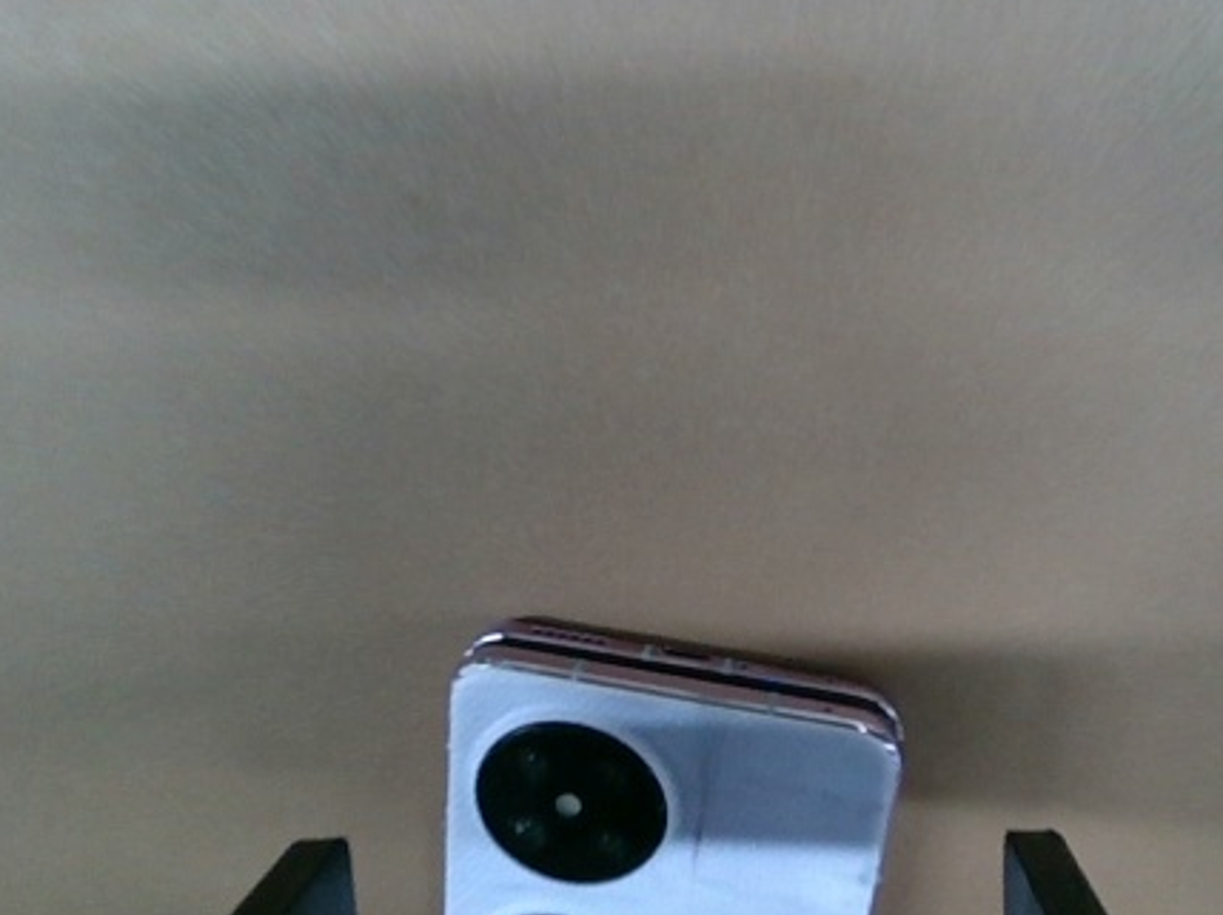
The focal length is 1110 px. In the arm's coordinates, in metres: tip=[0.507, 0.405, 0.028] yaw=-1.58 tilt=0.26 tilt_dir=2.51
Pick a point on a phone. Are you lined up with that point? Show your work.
Phone: at (668, 816)
Where the gripper would land: (698, 796)
Error right in the image ≈ -0.005 m
Error up in the image ≈ -0.003 m
Image right, in the arm's axes = (cos(yaw), sin(yaw)) = (cos(-1.58), sin(-1.58)) = (-0.009, -1.000)
Image up, in the arm's axes = (-sin(yaw), cos(yaw)) = (1.000, -0.009)
Move = error right × image right + error up × image up = -0.005 × (-0.009, -1.000) + (-0.003) × (1.000, -0.009) = (-0.003, 0.005) m
Target = tip + move = (0.507, 0.405) + (-0.003, 0.005) = (0.504, 0.410) m
Length of the move = √((-0.003)² + 0.005²) = 0.006 m
Lined up (within 0.02 m)? 0.006 < 0.02, so yes
